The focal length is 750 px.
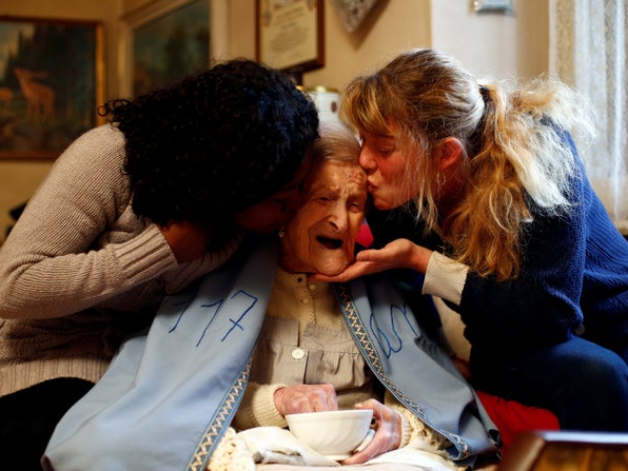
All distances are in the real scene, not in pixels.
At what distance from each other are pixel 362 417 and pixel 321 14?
89.4 inches

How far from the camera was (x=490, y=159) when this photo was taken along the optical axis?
1665 mm

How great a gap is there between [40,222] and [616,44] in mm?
1688

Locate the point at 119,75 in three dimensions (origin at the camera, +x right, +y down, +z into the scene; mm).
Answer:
(-1272, -1048, 4906)

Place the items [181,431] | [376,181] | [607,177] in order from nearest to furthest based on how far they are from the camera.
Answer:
[181,431], [376,181], [607,177]

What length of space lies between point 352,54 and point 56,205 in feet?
6.40

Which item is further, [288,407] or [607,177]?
[607,177]

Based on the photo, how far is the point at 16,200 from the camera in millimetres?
4753

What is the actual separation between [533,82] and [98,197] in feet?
3.48

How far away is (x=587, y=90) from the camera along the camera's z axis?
2.29 metres

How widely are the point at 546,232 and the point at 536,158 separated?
0.16m

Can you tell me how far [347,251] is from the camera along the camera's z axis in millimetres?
1679

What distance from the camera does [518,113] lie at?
5.51 ft

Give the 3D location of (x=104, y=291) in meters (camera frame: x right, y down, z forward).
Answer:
(-0.40, 0.11, 1.45)

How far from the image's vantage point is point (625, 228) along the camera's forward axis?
2.17m

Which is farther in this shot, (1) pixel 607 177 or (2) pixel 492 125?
(1) pixel 607 177

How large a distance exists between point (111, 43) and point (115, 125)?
3.68 m

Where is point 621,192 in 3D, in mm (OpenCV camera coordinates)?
(896, -126, 2179)

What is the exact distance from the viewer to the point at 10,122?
15.6ft

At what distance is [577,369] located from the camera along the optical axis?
60.9 inches

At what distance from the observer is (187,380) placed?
148 centimetres

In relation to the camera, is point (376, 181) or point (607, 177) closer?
point (376, 181)

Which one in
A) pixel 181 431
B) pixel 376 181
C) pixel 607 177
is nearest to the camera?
pixel 181 431
